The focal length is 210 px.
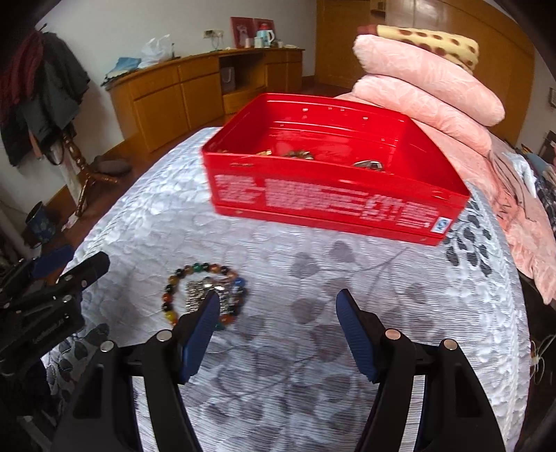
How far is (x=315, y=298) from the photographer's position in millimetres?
150

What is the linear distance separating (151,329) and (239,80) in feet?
7.448

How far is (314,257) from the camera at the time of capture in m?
0.172

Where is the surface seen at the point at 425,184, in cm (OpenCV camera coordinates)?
(11.3, -4.0, 13.1)

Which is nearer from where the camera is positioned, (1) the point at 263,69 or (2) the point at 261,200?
(2) the point at 261,200

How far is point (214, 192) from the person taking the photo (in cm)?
18.2

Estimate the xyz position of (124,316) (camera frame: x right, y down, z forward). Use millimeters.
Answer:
(-125, 65, 133)

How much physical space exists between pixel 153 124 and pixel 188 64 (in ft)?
1.654

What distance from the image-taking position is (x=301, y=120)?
31.7cm

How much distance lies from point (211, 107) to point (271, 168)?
5.565ft

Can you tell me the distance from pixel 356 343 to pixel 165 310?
0.426 feet

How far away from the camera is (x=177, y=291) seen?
5.91 inches

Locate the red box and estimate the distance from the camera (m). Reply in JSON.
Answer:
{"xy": [333, 187], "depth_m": 0.154}

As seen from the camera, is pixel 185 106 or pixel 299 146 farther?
pixel 185 106

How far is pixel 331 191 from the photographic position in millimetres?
157

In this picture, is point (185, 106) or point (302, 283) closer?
point (302, 283)

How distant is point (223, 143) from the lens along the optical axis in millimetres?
197

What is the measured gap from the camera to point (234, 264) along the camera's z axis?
0.168 metres
